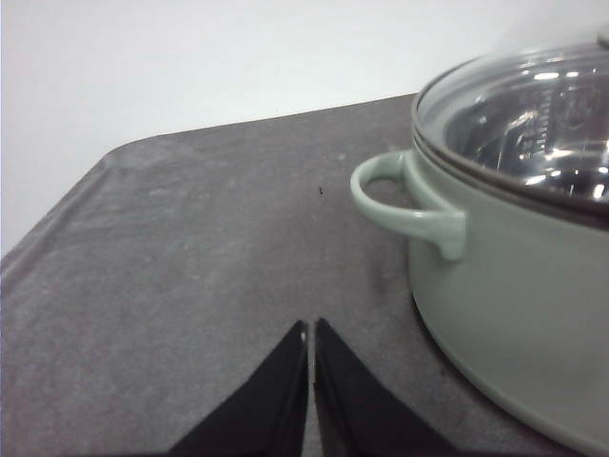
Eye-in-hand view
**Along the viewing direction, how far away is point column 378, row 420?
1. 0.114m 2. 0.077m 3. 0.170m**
2

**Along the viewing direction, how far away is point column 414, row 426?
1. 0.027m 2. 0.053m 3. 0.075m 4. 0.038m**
3

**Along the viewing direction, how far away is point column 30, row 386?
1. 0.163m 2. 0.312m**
2

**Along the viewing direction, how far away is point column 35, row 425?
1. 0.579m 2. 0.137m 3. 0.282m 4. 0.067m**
3

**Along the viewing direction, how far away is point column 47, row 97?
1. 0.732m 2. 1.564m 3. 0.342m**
1

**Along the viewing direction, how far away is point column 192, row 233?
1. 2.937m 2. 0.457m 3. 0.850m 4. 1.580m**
2

